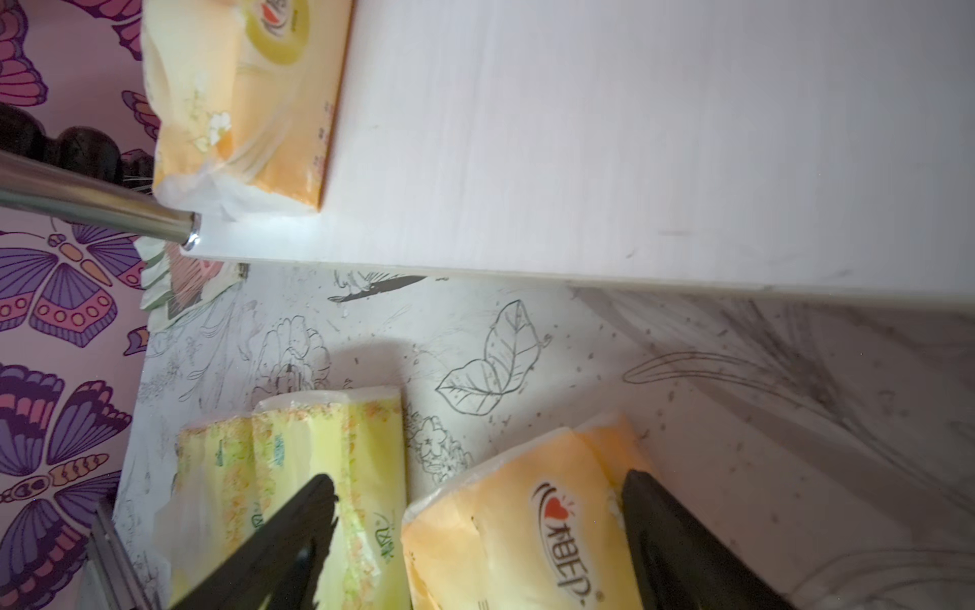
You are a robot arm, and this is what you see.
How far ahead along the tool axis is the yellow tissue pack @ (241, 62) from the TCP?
3 inches
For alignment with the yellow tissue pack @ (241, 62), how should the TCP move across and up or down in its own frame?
3 inches left and 4 inches up
